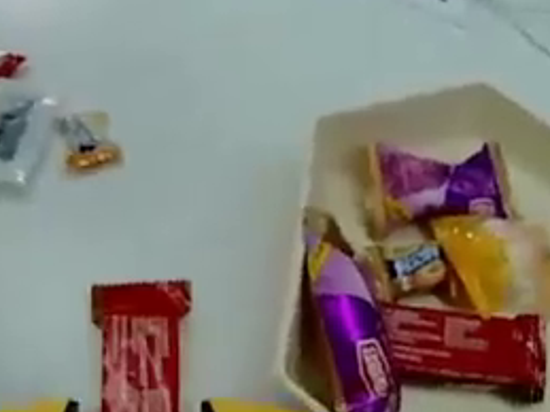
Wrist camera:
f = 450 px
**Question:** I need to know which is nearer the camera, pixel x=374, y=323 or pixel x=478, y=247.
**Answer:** Pixel x=374, y=323 sits closer.

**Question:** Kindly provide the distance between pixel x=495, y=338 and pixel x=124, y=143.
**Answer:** They're about 19.5 cm apart.

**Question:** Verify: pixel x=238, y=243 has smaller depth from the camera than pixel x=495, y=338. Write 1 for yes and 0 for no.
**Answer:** 0

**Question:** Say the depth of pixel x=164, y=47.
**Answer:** Depth: 27.3 cm.

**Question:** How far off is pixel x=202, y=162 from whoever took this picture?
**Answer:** It's 21.6 cm away.

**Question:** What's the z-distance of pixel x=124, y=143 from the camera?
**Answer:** I'd estimate 21.9 cm.

